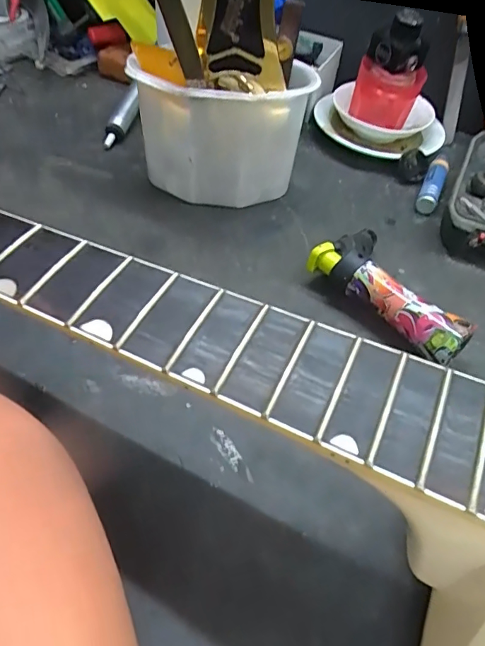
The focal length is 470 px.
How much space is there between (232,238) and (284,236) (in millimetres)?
44

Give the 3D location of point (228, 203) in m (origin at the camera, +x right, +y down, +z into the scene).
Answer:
(-0.012, -0.103, 0.407)

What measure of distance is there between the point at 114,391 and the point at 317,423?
0.161m

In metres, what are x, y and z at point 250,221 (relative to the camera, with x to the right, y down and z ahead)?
(0.007, -0.086, 0.398)

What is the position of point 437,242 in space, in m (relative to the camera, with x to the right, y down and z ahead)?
(0.169, -0.070, 0.409)

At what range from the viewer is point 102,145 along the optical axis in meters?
0.451

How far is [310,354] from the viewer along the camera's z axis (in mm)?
189

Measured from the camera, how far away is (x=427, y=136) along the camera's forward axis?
0.494 m

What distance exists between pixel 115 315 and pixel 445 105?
0.454 meters

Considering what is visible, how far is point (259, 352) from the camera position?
0.189 m

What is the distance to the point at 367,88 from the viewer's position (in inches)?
18.43

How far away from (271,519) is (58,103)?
0.447m

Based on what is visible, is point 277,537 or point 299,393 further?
point 277,537

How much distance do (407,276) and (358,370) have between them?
0.219 m

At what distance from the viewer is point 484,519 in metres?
0.150

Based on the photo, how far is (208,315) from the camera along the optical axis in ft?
0.657

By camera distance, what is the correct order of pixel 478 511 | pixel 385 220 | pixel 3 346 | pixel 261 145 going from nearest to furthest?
pixel 478 511, pixel 3 346, pixel 261 145, pixel 385 220

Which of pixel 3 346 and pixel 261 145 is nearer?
pixel 3 346

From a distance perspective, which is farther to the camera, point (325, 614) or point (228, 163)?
point (228, 163)

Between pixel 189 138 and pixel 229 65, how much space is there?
60 millimetres

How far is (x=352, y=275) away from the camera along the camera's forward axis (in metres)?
0.331

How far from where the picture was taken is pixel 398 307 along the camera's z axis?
0.315 m

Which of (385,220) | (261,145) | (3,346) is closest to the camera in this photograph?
(3,346)
